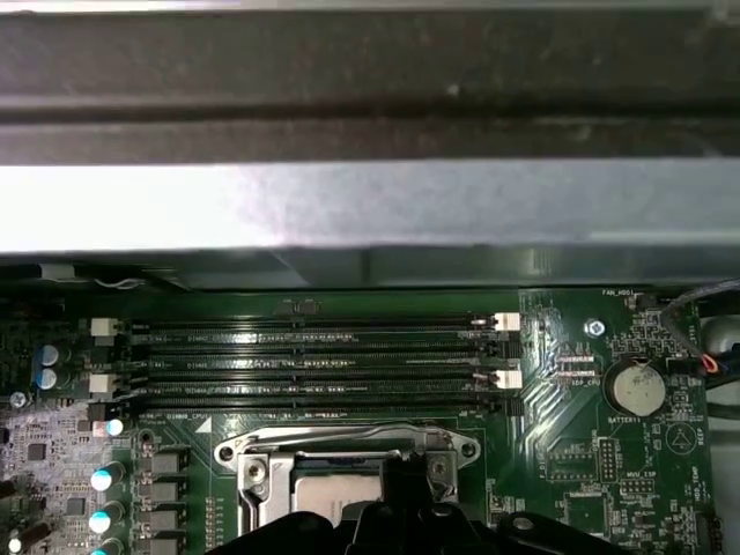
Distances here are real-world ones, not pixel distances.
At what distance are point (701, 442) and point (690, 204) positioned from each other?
19.1 cm

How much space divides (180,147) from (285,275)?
0.464 ft

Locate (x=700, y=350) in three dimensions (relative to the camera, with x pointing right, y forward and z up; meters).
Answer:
(0.119, 0.163, -0.024)

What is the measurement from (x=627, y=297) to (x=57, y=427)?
0.23 meters

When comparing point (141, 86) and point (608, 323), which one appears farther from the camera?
point (608, 323)

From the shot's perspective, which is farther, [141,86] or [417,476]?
[417,476]

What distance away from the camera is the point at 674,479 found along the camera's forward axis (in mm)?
177

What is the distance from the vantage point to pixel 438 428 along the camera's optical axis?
176 millimetres

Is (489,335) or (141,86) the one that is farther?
(489,335)

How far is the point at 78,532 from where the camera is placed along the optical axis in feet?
0.57

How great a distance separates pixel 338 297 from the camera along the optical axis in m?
0.18

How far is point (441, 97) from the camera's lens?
1.36 inches

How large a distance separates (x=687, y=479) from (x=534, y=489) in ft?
0.20

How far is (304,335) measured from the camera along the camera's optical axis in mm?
180

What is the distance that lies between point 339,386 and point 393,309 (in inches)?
1.45

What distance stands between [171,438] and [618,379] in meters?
0.17

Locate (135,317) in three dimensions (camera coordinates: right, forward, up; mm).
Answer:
(-93, 181, -13)

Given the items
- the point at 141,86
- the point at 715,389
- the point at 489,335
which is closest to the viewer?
the point at 141,86

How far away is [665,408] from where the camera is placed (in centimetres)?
18.0

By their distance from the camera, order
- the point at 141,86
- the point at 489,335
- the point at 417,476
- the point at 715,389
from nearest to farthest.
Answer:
1. the point at 141,86
2. the point at 417,476
3. the point at 489,335
4. the point at 715,389

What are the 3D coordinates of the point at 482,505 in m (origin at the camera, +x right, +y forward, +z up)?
(0.044, 0.176, -0.086)

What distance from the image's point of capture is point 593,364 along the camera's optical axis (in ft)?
0.59

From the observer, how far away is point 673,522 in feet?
0.58
